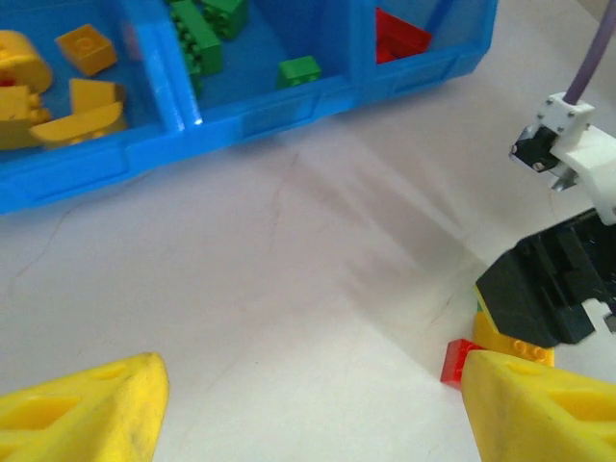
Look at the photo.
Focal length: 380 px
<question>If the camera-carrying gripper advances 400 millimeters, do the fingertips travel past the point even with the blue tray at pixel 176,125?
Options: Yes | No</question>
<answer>Yes</answer>
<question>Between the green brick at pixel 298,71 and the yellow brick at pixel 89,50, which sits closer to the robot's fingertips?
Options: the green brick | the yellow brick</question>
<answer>the green brick</answer>
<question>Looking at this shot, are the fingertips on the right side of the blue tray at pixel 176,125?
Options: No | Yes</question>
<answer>Yes</answer>
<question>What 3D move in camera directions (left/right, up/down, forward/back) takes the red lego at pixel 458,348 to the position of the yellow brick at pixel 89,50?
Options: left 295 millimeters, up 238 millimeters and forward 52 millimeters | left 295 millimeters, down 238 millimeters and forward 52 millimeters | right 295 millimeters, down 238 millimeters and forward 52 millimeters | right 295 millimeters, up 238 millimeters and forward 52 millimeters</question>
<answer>left 295 millimeters, up 238 millimeters and forward 52 millimeters</answer>
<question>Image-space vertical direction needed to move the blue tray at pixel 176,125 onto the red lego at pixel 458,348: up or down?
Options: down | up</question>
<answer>down</answer>
